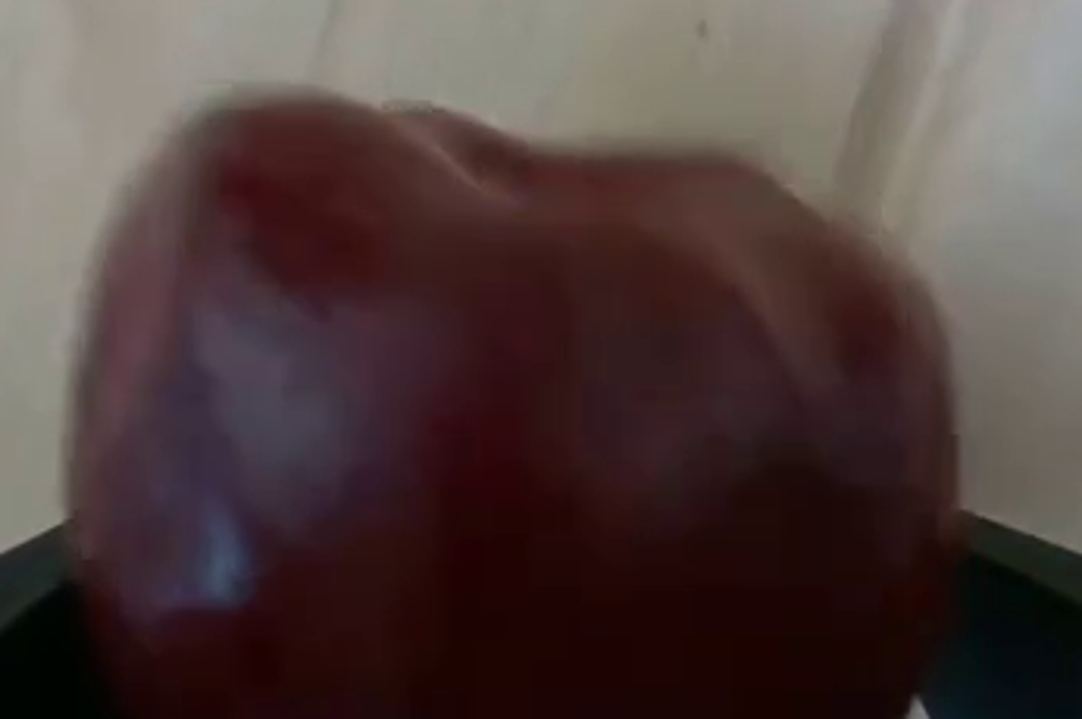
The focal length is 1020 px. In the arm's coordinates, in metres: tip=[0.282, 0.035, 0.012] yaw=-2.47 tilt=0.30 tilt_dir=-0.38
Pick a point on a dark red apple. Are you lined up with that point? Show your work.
Dark red apple: at (508, 489)
Spot straight below the gripper: (534, 532)
Offset right in the picture: about 0.001 m
Offset up in the picture: about 0.014 m
Picture right, in the arm's axes = (cos(yaw), sin(yaw)) = (cos(-2.47), sin(-2.47)) = (-0.783, -0.622)
Picture up, in the arm's axes = (-sin(yaw), cos(yaw)) = (0.622, -0.783)
Move = offset right * picture right + offset up * picture up = 0.001 * (-0.783, -0.622) + 0.014 * (0.622, -0.783) = (0.008, -0.012) m
Target = tip + move = (0.282, 0.035) + (0.008, -0.012) = (0.290, 0.023) m
Distance to move = sqrt(0.008^2 + (-0.012)^2) = 0.014 m
Lined up (within 0.02 m)? 0.014 < 0.02, so yes
